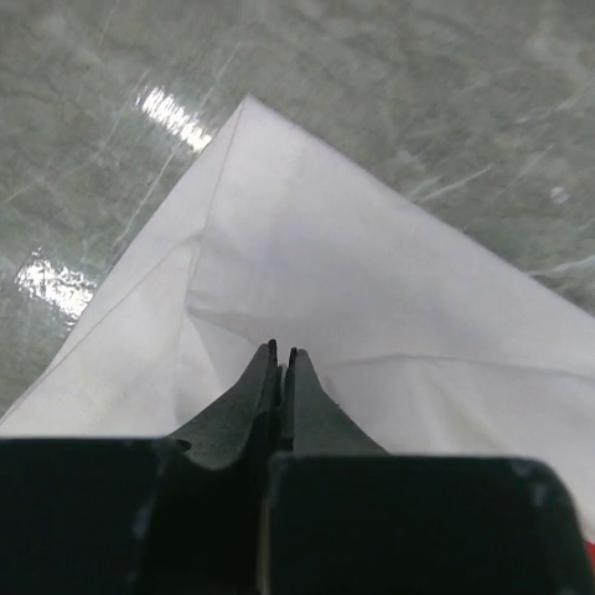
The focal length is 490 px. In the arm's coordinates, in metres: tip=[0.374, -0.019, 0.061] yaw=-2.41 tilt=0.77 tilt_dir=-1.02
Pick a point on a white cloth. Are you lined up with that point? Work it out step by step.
White cloth: at (450, 353)
Where the gripper would land if lowered vertically: (273, 331)
Error right in the image ≈ 0.074 m
Error up in the image ≈ -0.010 m
Image right, in the arm's axes = (cos(yaw), sin(yaw)) = (cos(-2.41), sin(-2.41)) = (-0.744, -0.668)
Image up, in the arm's axes = (-sin(yaw), cos(yaw)) = (0.668, -0.744)
Move = error right · image right + error up · image up = 0.074 · (-0.744, -0.668) + (-0.010) · (0.668, -0.744) = (-0.062, -0.042) m
New position = tip + move = (0.374, -0.019) + (-0.062, -0.042) = (0.312, -0.061) m
Length of the move = √((-0.062)² + (-0.042)²) = 0.075 m
Lined up (within 0.02 m)? 0.075 ≥ 0.02, so no
